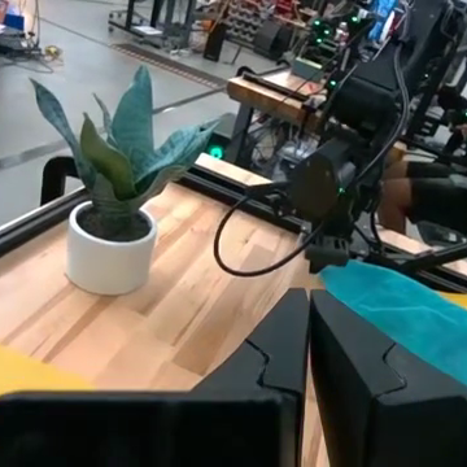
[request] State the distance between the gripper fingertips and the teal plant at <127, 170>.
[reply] Roughly 354 millimeters.
